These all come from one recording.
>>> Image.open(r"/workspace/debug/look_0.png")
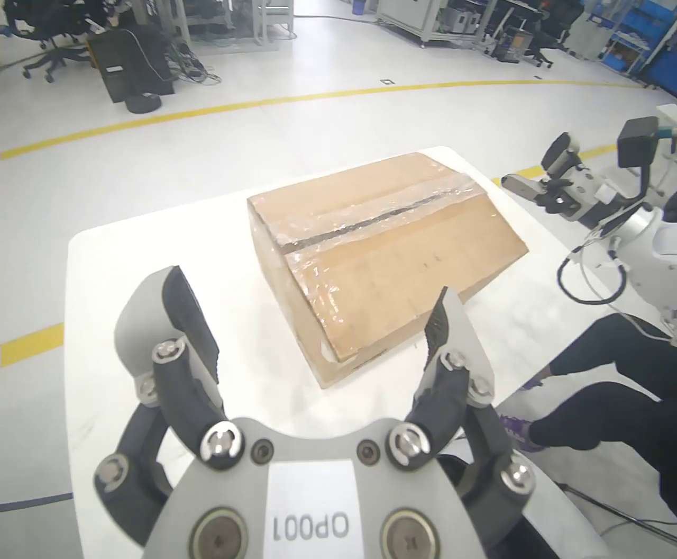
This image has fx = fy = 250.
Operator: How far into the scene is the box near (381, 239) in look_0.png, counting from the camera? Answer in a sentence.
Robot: The box near (381, 239) in look_0.png sits 0.29 m from the camera.
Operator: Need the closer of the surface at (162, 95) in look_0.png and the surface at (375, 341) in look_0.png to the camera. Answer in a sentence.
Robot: Comparing how far the surface at (162, 95) in look_0.png and the surface at (375, 341) in look_0.png are from the camera, the nearer is the surface at (375, 341) in look_0.png.
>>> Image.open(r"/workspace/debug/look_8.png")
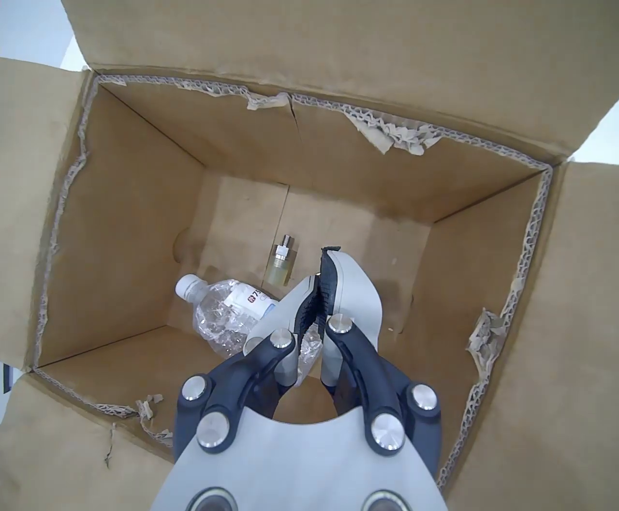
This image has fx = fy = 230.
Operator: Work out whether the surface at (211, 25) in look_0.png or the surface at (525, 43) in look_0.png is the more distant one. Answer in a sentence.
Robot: Of the surface at (211, 25) in look_0.png and the surface at (525, 43) in look_0.png, the more remote from the camera is the surface at (525, 43) in look_0.png.
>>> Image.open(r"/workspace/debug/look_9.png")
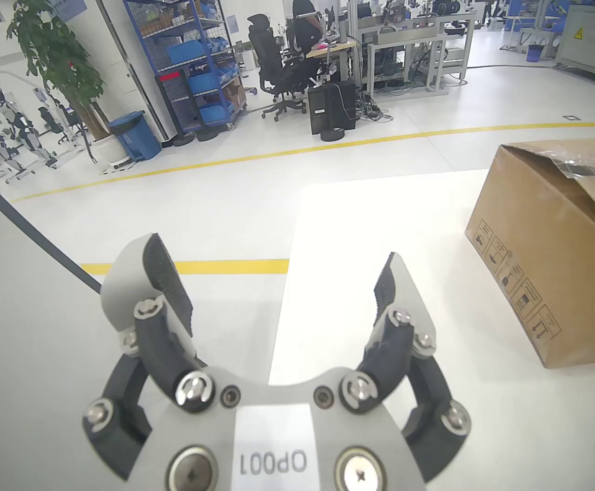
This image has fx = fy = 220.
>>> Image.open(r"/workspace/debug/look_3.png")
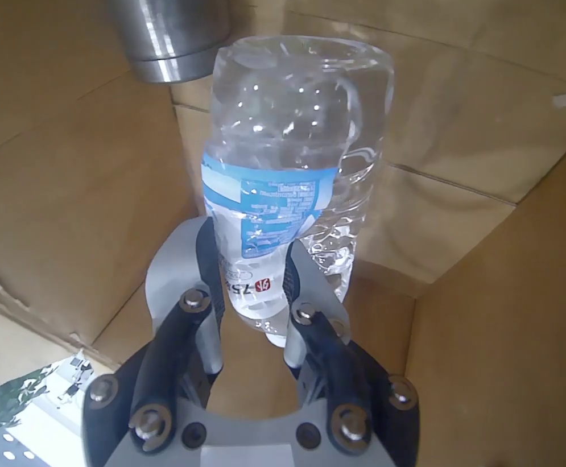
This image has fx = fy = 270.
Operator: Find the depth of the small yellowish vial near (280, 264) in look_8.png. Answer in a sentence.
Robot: The small yellowish vial near (280, 264) in look_8.png sits 0.28 m from the camera.
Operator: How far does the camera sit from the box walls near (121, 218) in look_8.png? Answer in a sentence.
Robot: The z-distance from the camera to the box walls near (121, 218) in look_8.png is 0.21 m.
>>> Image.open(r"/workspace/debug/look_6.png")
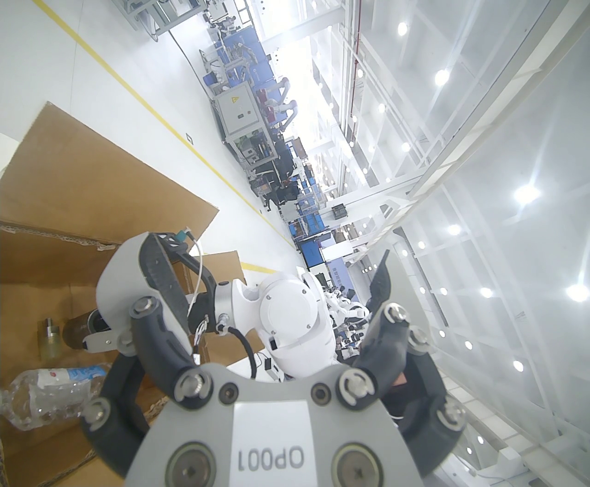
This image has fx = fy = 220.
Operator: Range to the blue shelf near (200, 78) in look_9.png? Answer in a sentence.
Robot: The camera depth at the blue shelf near (200, 78) in look_9.png is 2.73 m.
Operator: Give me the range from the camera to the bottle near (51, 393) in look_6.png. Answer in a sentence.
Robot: Seen from the camera, the bottle near (51, 393) in look_6.png lies at a depth of 0.25 m.
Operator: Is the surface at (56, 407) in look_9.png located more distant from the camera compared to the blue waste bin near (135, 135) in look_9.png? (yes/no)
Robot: no
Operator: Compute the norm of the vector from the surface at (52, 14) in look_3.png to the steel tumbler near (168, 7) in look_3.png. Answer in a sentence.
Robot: Going straight from the surface at (52, 14) in look_3.png to the steel tumbler near (168, 7) in look_3.png covers 0.05 m.
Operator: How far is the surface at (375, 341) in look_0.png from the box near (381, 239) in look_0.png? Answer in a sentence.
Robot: Between the surface at (375, 341) in look_0.png and the box near (381, 239) in look_0.png, the distance is 0.12 m.
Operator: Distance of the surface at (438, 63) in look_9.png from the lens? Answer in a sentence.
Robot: The camera is separated from the surface at (438, 63) in look_9.png by 2.57 m.
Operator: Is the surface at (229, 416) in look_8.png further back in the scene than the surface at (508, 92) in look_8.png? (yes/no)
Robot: no
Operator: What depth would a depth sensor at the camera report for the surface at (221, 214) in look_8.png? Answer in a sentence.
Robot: From the lens, the surface at (221, 214) in look_8.png is about 0.31 m away.
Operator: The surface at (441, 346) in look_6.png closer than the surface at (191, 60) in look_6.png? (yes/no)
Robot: no
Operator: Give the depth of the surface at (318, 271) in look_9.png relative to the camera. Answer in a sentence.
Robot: The surface at (318, 271) in look_9.png appears at a camera distance of 0.40 m.
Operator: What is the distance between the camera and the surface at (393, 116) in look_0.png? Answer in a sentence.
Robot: In camera coordinates, the surface at (393, 116) in look_0.png has a depth of 2.10 m.
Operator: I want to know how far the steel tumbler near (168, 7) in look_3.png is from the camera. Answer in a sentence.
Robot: Relative to the camera, the steel tumbler near (168, 7) in look_3.png sits at a depth of 0.10 m.
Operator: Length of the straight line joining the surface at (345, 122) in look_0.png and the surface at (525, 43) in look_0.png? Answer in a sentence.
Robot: The direct distance between the surface at (345, 122) in look_0.png and the surface at (525, 43) in look_0.png works out to 3.98 m.
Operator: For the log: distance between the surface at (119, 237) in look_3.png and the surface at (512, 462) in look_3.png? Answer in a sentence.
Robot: The surface at (119, 237) in look_3.png and the surface at (512, 462) in look_3.png sit about 0.23 m from each other.
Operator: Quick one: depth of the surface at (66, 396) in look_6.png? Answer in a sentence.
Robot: The distance between the lens and the surface at (66, 396) in look_6.png is 0.26 m.
